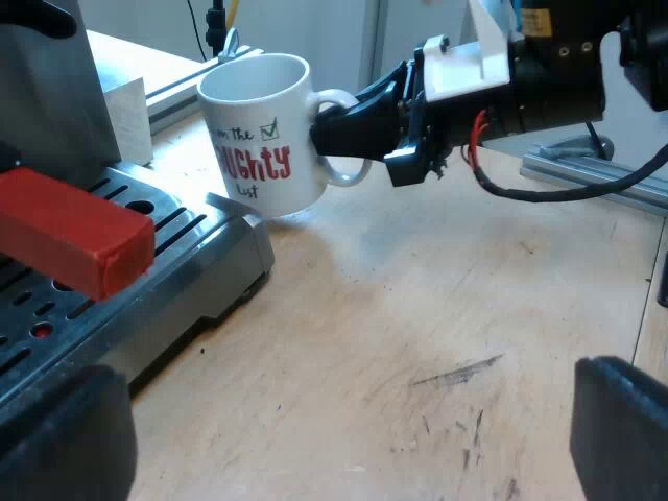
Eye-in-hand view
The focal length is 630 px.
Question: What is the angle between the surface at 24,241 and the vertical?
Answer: 5 degrees

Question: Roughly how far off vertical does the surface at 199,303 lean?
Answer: 9 degrees

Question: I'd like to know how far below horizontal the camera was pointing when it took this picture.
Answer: 36 degrees

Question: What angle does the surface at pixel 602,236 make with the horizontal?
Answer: 0 degrees

